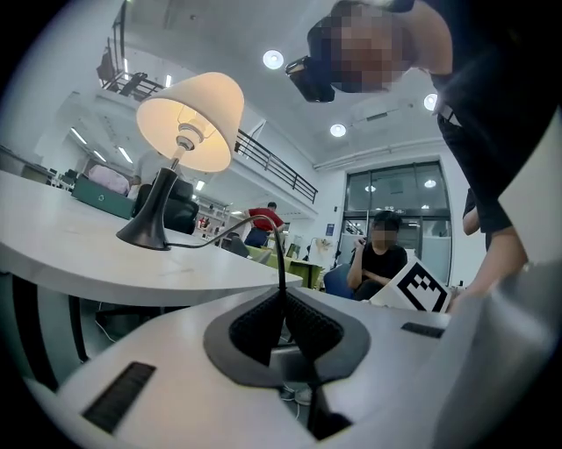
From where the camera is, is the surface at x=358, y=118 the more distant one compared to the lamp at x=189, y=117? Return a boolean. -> true
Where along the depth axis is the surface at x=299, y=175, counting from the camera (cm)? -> roughly 464.6 cm
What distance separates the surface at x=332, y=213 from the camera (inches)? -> roughly 180.1 in
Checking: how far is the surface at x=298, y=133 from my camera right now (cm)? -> roughly 422.1 cm
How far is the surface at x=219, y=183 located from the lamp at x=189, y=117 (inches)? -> roughly 166.9 in
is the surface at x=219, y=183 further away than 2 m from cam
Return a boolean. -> true
